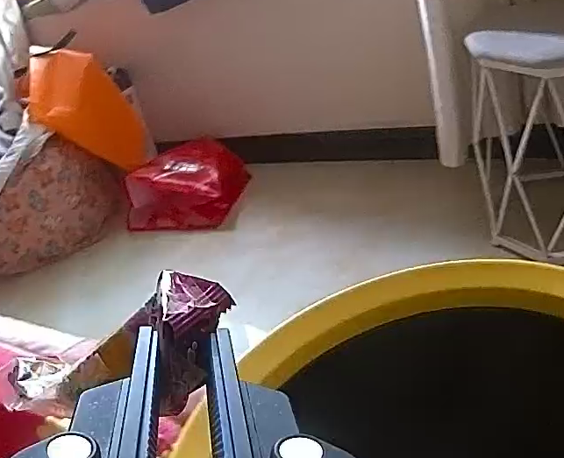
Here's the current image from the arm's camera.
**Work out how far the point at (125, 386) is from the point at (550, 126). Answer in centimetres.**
130.8 cm

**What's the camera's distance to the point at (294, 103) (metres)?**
1.509 m

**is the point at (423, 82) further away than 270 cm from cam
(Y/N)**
N

